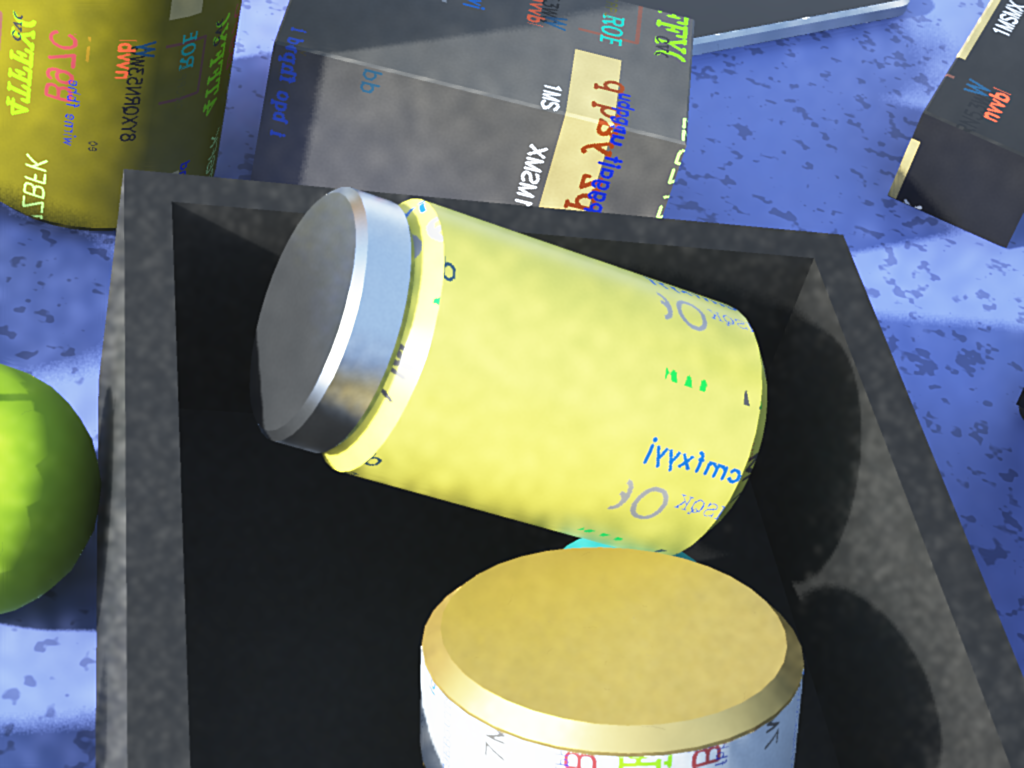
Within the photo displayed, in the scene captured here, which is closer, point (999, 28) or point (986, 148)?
point (986, 148)

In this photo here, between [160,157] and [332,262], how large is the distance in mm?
154

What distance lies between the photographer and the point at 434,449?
47.4 centimetres

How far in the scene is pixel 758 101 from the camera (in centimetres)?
76.5

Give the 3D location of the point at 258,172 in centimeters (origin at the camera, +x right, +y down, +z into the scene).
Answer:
(-8.0, -6.6, 64.4)

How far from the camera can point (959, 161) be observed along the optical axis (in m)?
0.716

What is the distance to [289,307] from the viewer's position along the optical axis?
1.613 ft

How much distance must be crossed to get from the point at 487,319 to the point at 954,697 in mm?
137

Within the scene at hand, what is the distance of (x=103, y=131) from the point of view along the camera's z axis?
593 mm

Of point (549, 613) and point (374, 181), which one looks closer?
point (549, 613)

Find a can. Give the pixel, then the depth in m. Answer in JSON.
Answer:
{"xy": [608, 667], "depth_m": 0.442}

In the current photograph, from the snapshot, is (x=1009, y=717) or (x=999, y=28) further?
(x=999, y=28)

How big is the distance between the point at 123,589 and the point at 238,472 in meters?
0.128

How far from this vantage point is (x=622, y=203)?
0.638 metres

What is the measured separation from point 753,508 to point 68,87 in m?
0.230

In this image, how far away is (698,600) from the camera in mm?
470

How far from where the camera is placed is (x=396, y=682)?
1.693ft

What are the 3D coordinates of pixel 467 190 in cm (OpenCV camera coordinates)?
(-1.4, -6.0, 64.1)
